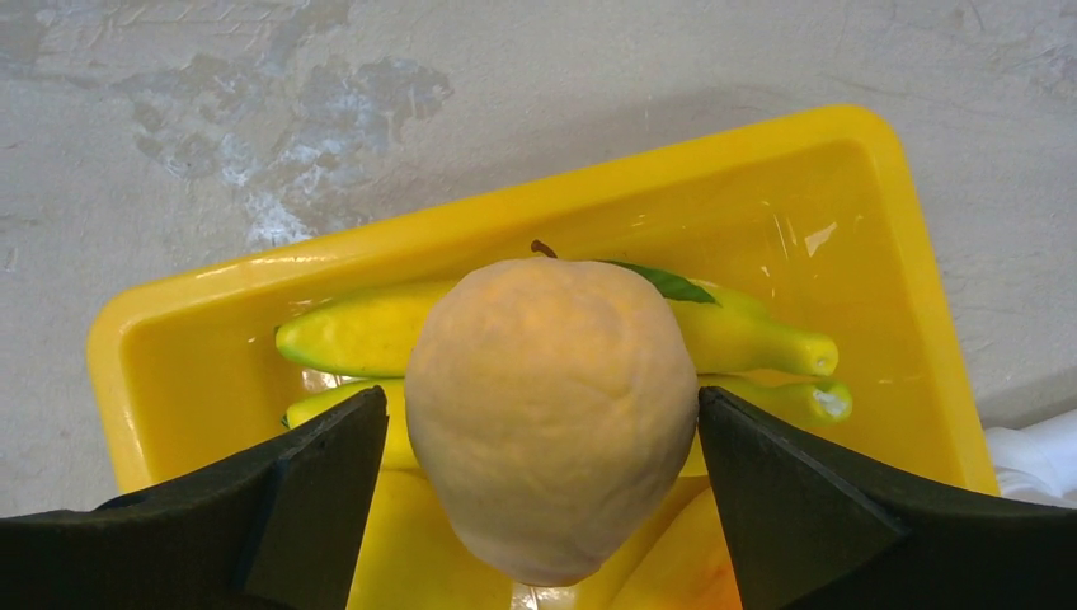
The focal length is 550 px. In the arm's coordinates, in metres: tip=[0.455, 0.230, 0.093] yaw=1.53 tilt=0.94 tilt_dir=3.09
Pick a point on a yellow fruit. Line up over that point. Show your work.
Yellow fruit: at (551, 388)
Where the gripper would land: (541, 410)
Error right in the image ≈ 0.002 m
Error up in the image ≈ 0.006 m
Image right, in the arm's axes = (cos(yaw), sin(yaw)) = (cos(1.53), sin(1.53)) = (0.041, 0.999)
Image up, in the arm's axes = (-sin(yaw), cos(yaw)) = (-0.999, 0.041)
Move = error right × image right + error up × image up = 0.002 × (0.041, 0.999) + 0.006 × (-0.999, 0.041) = (-0.006, 0.002) m
New position = tip + move = (0.455, 0.230) + (-0.006, 0.002) = (0.449, 0.232) m
Length of the move = √((-0.006)² + 0.002²) = 0.006 m
Lined up before moving (within 0.02 m)? 0.006 < 0.02, so yes
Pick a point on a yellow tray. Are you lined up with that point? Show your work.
Yellow tray: at (769, 209)
Where the gripper would land: (541, 410)
Error right in the image ≈ 0.089 m
Error up in the image ≈ 0.075 m
Image right, in the arm's axes = (cos(yaw), sin(yaw)) = (cos(1.53), sin(1.53)) = (0.041, 0.999)
Image up, in the arm's axes = (-sin(yaw), cos(yaw)) = (-0.999, 0.041)
Move = error right × image right + error up × image up = 0.089 × (0.041, 0.999) + 0.075 × (-0.999, 0.041) = (-0.071, 0.092) m
New position = tip + move = (0.455, 0.230) + (-0.071, 0.092) = (0.384, 0.322) m
Length of the move = √((-0.071)² + 0.092²) = 0.116 m
Lined up (within 0.02 m)? 0.116 ≥ 0.02, so no
